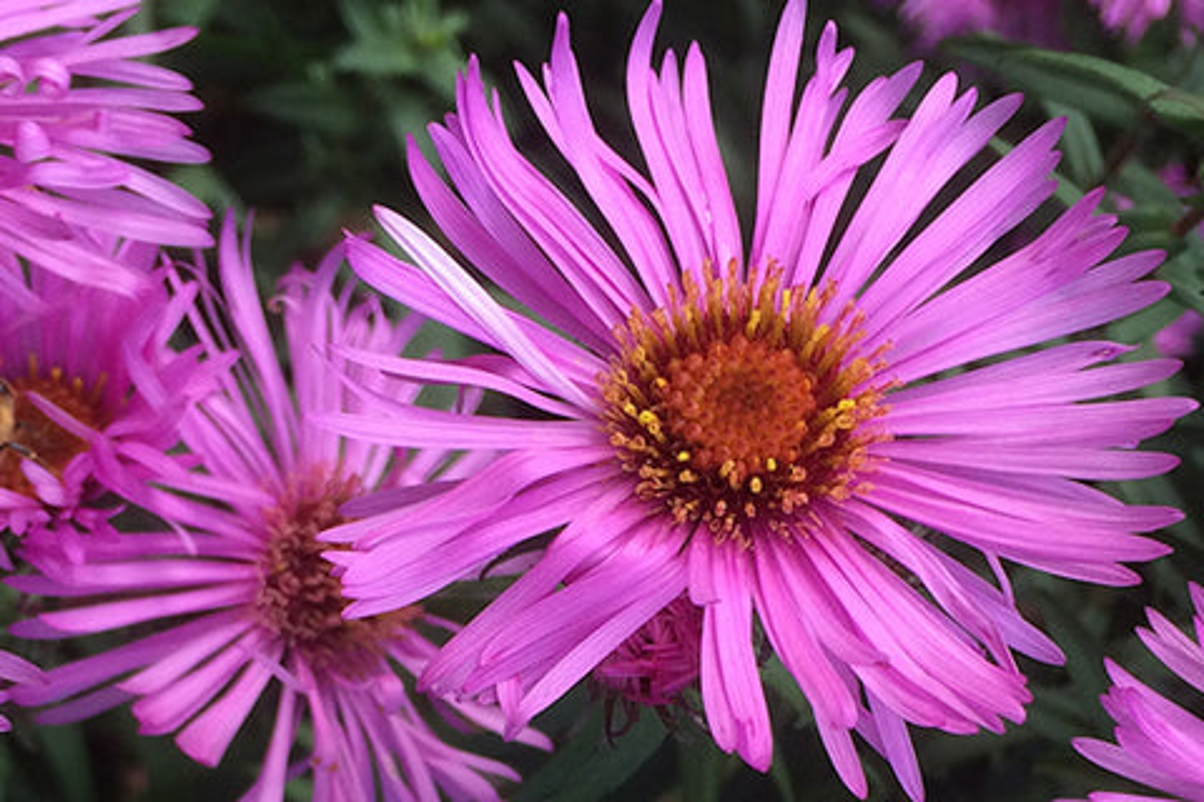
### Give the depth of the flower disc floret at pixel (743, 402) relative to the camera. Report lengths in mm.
approximately 117 millimeters

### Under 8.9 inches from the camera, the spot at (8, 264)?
yes

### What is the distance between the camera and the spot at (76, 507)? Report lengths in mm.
approximately 119 millimeters

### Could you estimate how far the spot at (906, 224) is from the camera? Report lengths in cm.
approximately 11.6 centimeters

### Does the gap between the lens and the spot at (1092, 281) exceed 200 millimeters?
no

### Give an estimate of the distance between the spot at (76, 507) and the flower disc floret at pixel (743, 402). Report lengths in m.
approximately 0.036 meters

